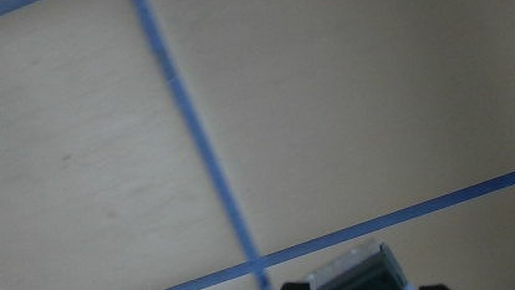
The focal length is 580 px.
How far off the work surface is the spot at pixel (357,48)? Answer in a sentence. It's 0.0 cm up.
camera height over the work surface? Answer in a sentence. The camera is at 37.6 cm.
